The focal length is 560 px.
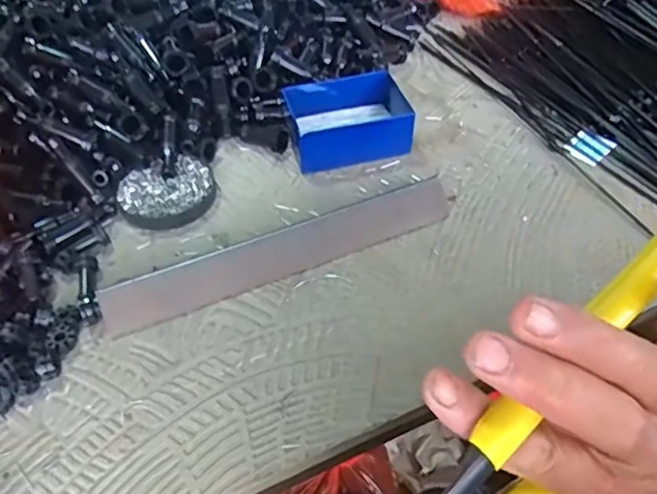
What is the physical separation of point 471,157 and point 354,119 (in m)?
0.124

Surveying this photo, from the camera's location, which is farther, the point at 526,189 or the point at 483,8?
the point at 483,8

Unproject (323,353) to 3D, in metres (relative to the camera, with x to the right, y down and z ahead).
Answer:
(-0.004, 0.075, 0.397)

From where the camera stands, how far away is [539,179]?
51.7 centimetres

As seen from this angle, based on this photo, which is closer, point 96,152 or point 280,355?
point 280,355

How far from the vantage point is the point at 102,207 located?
0.485 meters

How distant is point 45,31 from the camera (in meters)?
0.554

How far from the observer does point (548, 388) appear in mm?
160

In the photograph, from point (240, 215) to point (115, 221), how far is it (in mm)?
108

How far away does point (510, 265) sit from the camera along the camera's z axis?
0.448 metres

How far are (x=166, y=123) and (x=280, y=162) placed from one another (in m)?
0.112

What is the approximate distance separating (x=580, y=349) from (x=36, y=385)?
0.348 metres

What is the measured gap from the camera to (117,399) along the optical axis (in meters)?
0.376

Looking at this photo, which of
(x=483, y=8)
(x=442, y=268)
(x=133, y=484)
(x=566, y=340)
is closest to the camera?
(x=566, y=340)

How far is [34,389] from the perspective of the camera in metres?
0.375

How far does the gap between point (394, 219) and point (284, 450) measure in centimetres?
20.9

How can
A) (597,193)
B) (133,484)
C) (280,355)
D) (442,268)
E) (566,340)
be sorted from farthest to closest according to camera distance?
1. (597,193)
2. (442,268)
3. (280,355)
4. (133,484)
5. (566,340)

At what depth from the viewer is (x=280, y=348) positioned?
0.400m

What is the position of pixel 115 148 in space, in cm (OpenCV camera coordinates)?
(-19.1, -8.8, 50.5)

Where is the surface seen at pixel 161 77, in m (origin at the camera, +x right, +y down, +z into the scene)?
(-0.159, -0.161, 0.536)

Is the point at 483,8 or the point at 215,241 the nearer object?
the point at 215,241

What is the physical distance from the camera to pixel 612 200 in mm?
495

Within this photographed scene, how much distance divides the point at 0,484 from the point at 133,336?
4.68 inches
